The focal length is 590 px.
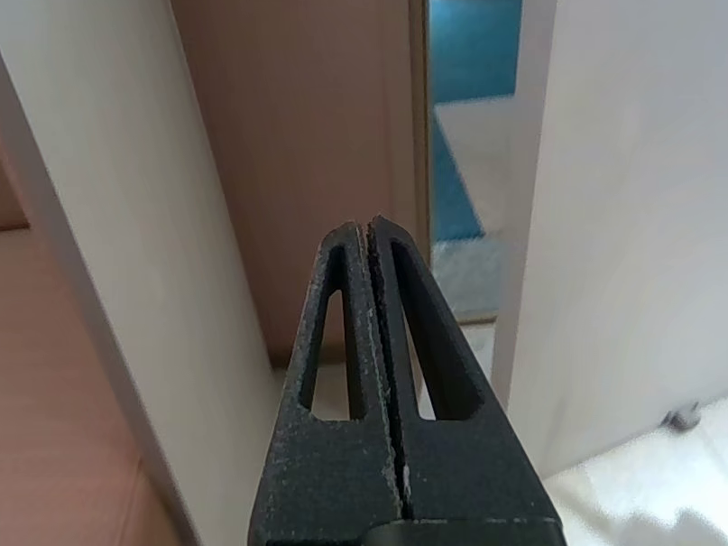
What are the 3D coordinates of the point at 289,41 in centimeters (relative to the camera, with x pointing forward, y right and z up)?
(76.7, -10.1, 30.6)

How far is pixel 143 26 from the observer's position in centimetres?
52.7

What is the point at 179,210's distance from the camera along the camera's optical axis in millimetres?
568

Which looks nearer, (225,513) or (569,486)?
(225,513)

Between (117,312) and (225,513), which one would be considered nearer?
(117,312)

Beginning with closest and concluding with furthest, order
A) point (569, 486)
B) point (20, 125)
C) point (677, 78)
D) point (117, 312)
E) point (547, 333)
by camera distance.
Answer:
point (20, 125) → point (117, 312) → point (677, 78) → point (547, 333) → point (569, 486)

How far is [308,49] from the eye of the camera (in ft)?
2.550

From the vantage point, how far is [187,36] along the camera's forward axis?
0.737 metres

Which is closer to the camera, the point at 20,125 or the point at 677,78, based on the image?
the point at 20,125

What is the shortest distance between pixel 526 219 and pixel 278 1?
1.382ft

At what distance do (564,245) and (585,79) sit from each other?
0.570 feet

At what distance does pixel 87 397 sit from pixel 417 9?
21.89 inches

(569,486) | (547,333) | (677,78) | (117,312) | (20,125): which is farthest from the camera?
(569,486)

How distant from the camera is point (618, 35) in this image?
1.629ft

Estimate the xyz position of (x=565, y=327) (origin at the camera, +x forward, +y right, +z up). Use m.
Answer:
(0.695, 0.228, -0.062)

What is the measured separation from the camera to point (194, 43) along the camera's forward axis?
0.742m

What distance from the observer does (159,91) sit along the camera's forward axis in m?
0.555

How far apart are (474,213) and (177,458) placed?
3.737 feet

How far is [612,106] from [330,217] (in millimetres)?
497

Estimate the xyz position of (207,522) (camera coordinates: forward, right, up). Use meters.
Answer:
(0.543, -0.149, -0.237)

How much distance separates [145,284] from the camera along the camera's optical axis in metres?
0.455

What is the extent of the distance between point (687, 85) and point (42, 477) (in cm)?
65.6

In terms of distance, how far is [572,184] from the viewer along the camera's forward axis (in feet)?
1.887
